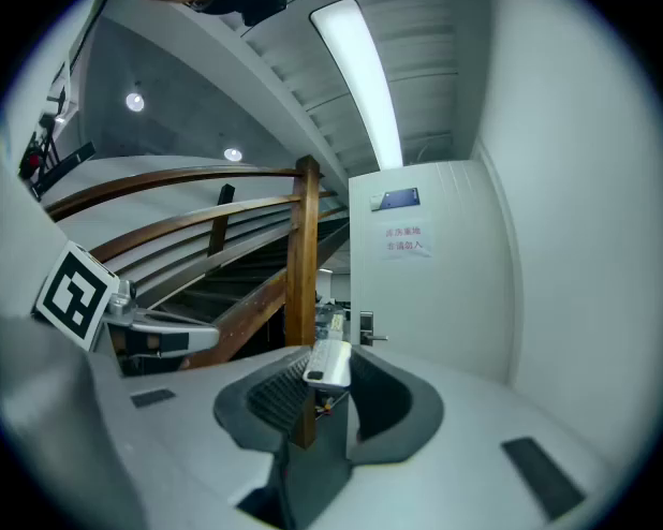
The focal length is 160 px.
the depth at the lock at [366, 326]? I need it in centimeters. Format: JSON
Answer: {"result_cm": 83.0}
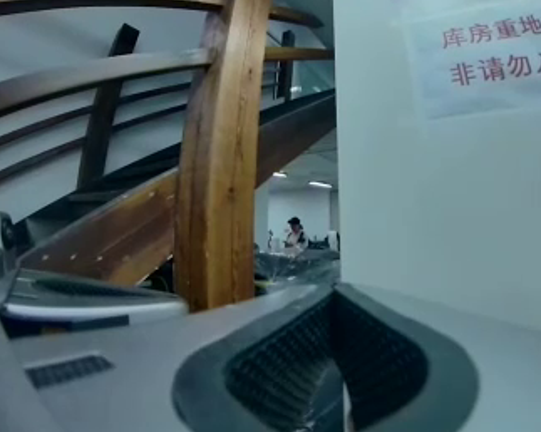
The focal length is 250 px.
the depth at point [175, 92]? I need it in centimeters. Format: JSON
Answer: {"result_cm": 195.8}
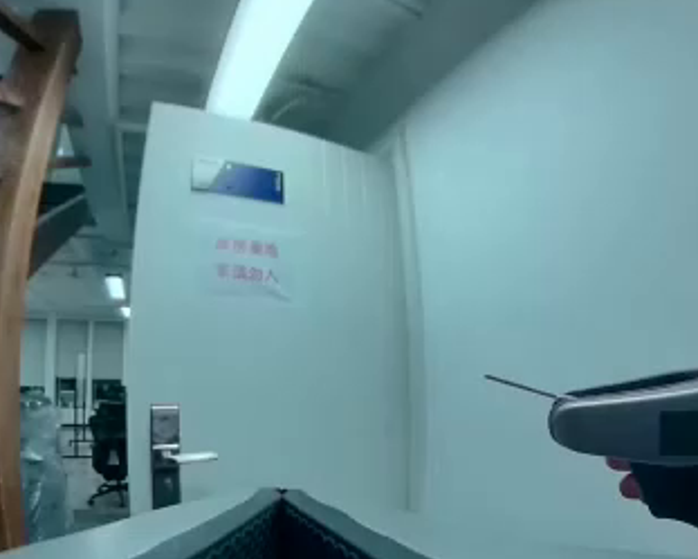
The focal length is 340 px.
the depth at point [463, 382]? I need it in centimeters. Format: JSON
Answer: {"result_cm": 96.7}
